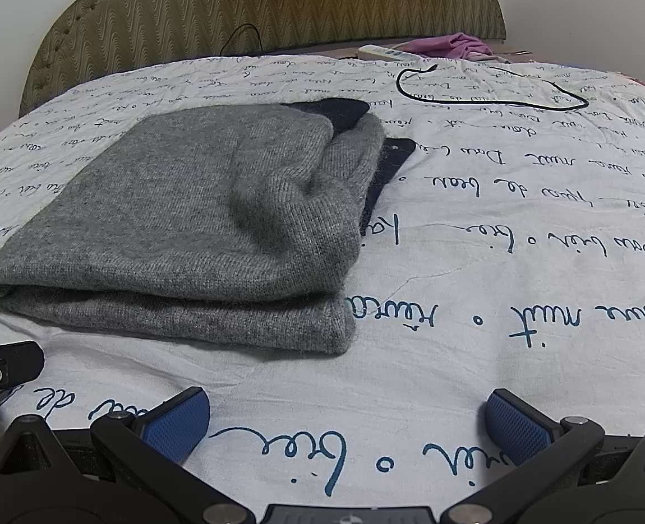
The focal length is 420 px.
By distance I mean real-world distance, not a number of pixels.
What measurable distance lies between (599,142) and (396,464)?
403mm

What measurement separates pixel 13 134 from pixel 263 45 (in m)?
0.872

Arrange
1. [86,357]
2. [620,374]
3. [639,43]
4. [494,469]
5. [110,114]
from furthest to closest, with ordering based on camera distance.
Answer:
1. [639,43]
2. [110,114]
3. [86,357]
4. [620,374]
5. [494,469]

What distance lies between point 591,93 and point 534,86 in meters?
0.096

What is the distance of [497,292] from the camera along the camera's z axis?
0.574ft

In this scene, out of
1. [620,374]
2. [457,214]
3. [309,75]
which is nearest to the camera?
[620,374]

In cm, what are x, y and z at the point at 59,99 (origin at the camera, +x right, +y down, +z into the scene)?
(-53.3, -33.6, 67.2)

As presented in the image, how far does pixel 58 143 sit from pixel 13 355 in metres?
0.404

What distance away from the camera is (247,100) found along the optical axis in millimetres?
477

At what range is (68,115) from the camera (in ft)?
1.821

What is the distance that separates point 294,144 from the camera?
208 mm

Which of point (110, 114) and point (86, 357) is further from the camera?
point (110, 114)

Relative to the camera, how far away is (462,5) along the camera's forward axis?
1.668 metres

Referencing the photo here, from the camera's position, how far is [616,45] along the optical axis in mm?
1472

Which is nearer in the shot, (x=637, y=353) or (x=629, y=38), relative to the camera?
(x=637, y=353)

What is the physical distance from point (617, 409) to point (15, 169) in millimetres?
547

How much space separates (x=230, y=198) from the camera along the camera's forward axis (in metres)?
0.202

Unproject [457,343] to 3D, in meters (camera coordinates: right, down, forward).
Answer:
(0.052, 0.031, 0.153)

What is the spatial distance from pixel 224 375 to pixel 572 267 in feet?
0.575

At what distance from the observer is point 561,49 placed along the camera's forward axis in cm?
173.4

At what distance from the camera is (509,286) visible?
0.584 feet

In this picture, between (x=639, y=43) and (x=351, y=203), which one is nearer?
(x=351, y=203)

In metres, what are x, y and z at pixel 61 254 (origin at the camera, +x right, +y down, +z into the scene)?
(-0.114, -0.006, 0.157)
